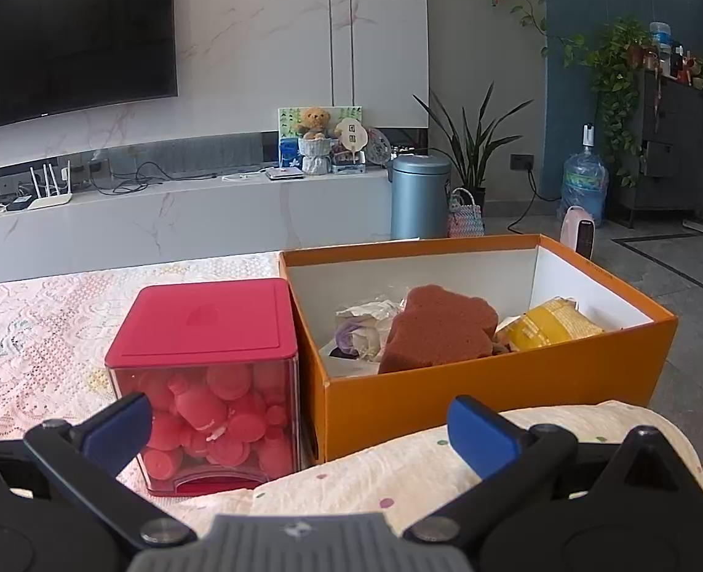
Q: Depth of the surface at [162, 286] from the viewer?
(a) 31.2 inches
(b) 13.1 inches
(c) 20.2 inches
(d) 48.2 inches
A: (b) 13.1 inches
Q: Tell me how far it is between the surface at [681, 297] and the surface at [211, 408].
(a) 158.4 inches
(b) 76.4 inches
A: (b) 76.4 inches
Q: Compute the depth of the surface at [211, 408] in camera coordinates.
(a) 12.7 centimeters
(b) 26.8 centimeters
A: (b) 26.8 centimeters
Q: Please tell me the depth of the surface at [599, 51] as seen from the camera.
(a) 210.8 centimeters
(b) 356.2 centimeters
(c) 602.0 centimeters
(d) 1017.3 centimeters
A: (a) 210.8 centimeters
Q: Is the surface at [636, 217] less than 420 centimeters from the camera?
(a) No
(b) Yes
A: (b) Yes
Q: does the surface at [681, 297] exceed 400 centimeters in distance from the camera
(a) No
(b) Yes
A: (a) No
